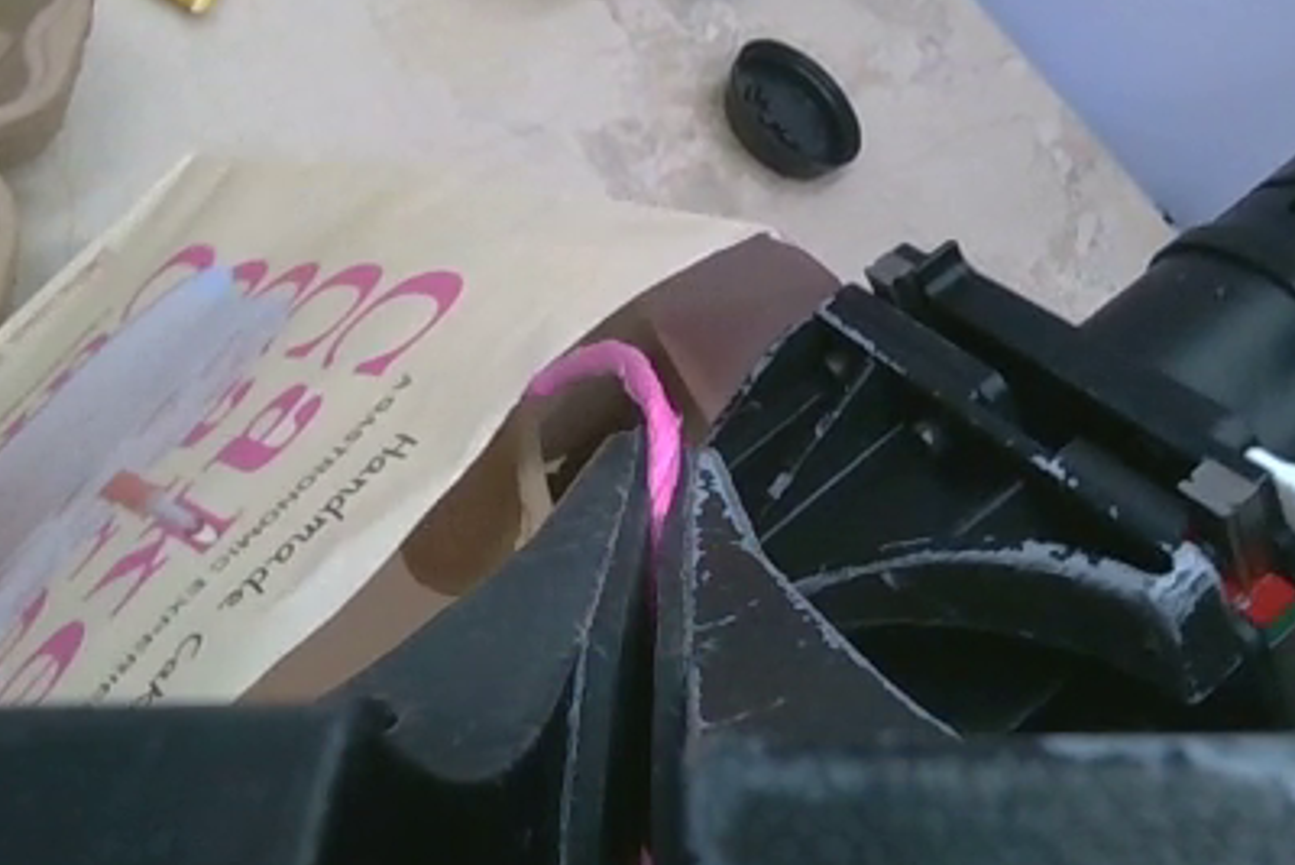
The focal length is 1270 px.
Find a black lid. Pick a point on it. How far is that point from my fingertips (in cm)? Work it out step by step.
Where the fingertips would meet: pixel (659, 458), depth ≈ 14.8 cm
Black lid: pixel (791, 111), depth ≈ 74.9 cm
Ahead = object depth - fingertip depth = 74.9 - 14.8 = 60.1 cm
Right of the fingertips ≈ 4.5 cm
Down from the fingertips ≈ -10.6 cm
Distance = √(ahead² + right² + down²) = √(60.1² + 4.5² + (-10.6)²) = 61.2 cm
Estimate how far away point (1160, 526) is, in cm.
17.8
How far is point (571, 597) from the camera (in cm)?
9.2
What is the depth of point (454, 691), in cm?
7.4
